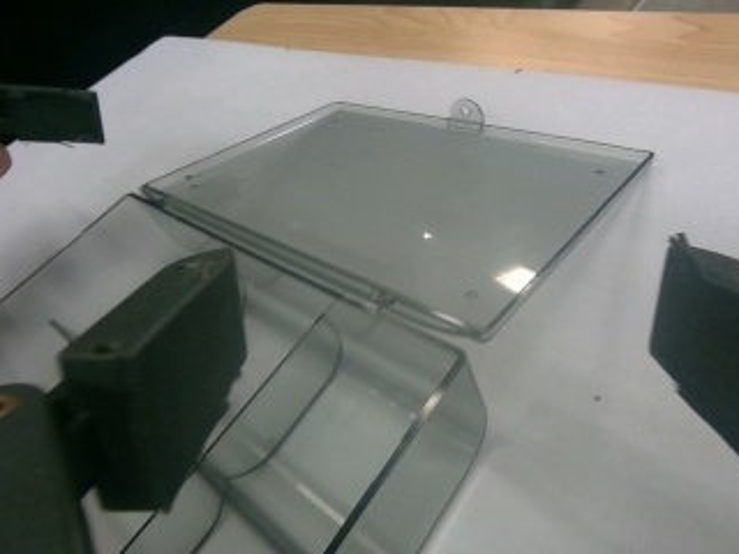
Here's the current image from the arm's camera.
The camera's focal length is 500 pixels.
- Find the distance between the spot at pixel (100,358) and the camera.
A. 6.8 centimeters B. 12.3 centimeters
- A.
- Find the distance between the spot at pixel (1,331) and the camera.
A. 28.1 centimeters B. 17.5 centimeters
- A.
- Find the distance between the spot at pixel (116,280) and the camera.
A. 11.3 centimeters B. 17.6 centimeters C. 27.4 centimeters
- C.
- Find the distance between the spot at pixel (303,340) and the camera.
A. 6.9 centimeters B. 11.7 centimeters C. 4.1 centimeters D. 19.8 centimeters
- D.
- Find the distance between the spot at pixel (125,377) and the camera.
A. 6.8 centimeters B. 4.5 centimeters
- A.
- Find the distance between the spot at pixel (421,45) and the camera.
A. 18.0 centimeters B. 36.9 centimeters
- B.
